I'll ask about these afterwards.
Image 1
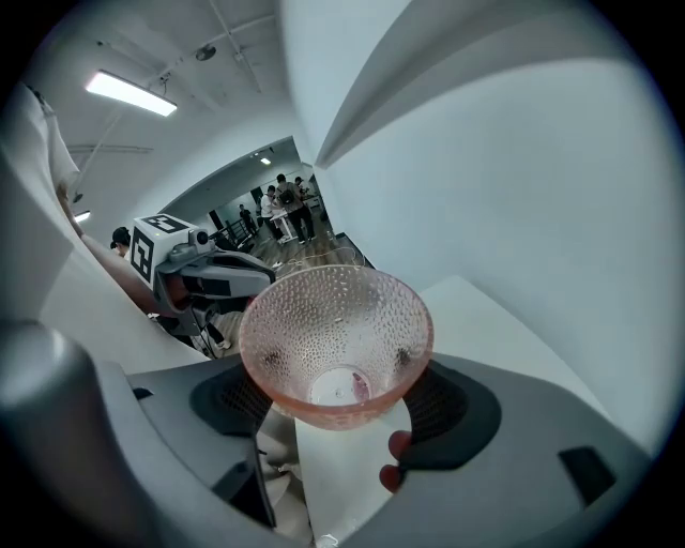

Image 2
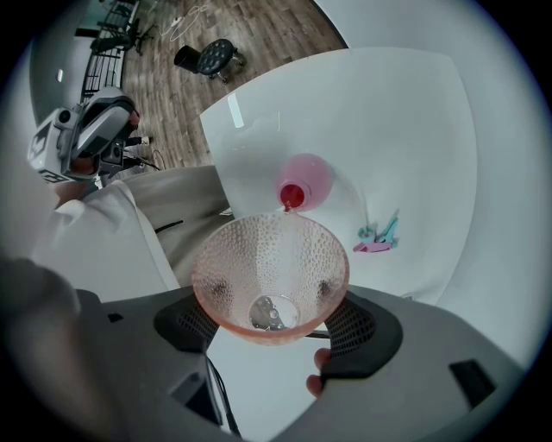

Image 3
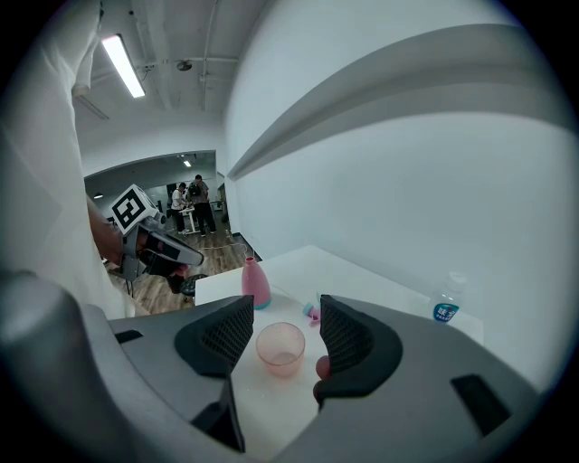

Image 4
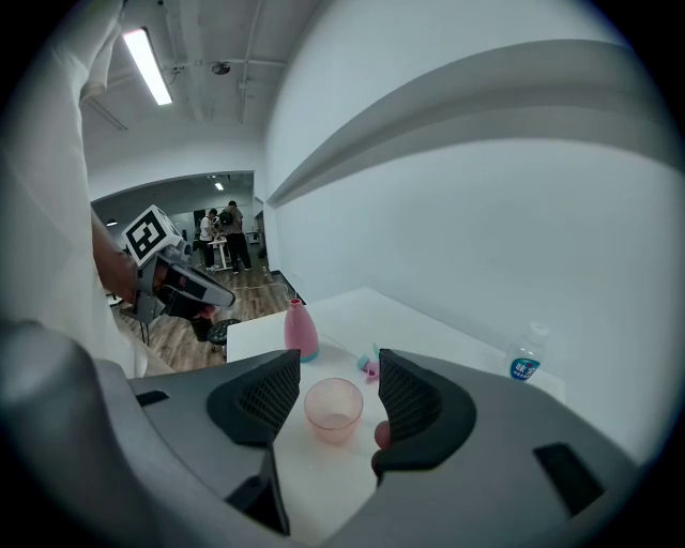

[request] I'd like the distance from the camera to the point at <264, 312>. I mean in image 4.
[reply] 189.9 cm
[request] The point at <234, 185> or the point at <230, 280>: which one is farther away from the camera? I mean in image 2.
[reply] The point at <234, 185>
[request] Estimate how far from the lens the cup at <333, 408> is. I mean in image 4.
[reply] 19.9 cm
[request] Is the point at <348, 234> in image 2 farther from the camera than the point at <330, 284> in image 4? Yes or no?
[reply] No
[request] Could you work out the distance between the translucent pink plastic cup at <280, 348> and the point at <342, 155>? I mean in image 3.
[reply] 67.4 cm
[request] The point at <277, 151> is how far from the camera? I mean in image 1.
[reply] 424.6 cm
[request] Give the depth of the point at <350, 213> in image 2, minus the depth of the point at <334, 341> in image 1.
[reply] 12.7 cm
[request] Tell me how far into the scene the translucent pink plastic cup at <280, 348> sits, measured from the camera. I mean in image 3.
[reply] 20.3 cm
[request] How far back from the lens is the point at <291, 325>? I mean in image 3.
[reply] 21.0 cm
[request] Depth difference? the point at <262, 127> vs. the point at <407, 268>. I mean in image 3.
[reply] 42.8 cm
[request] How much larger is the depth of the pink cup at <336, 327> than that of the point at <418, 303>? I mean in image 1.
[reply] 3.3 cm
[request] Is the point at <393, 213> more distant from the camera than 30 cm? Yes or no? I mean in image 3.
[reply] Yes
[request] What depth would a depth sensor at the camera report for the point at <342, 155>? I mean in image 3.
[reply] 52.9 cm
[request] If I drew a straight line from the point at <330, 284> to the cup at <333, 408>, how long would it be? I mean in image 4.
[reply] 103.8 cm
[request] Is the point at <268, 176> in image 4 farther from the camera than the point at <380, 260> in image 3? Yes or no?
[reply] Yes
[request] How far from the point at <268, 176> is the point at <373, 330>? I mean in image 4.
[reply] 277.0 cm
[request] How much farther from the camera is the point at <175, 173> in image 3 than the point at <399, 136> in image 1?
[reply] 363.5 cm
